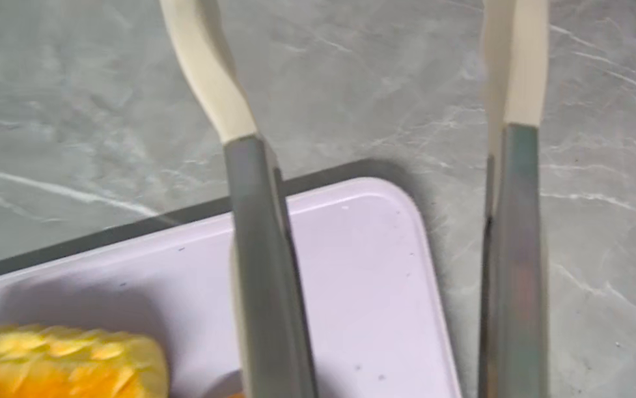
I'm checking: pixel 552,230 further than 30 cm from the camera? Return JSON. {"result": false}
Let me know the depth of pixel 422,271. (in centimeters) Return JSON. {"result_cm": 25}
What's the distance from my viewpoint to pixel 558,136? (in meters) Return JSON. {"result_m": 0.23}
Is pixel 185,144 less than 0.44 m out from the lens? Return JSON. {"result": true}
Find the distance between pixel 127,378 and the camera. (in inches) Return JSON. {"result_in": 10}
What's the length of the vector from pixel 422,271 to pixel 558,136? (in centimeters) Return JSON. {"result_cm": 11}
